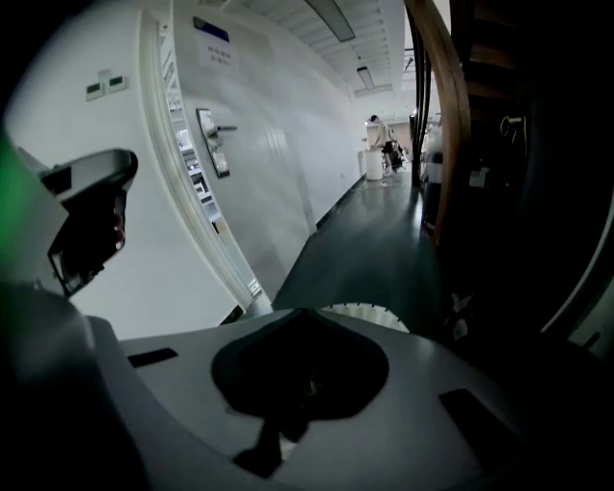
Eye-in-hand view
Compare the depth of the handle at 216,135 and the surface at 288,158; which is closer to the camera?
handle at 216,135
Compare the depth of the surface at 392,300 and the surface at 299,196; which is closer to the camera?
surface at 392,300
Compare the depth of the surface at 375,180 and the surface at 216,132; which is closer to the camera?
surface at 216,132
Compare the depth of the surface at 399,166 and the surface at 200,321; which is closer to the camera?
surface at 200,321
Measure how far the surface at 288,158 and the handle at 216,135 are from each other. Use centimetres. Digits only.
67.5
